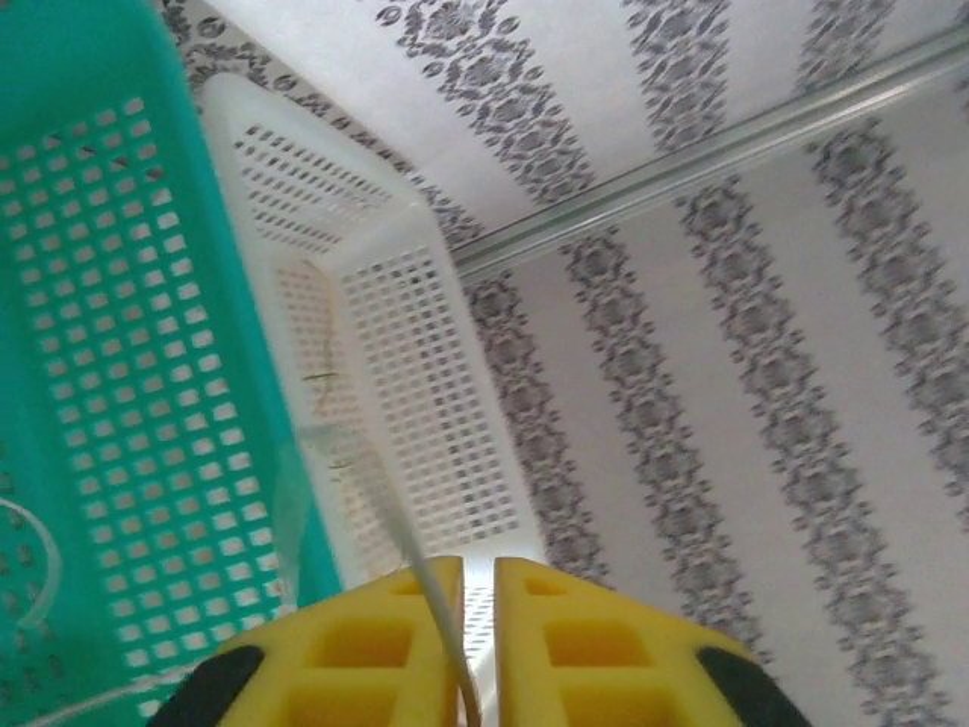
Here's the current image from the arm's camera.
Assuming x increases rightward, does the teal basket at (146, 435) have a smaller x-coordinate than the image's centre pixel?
yes

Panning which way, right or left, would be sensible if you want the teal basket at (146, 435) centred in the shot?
left

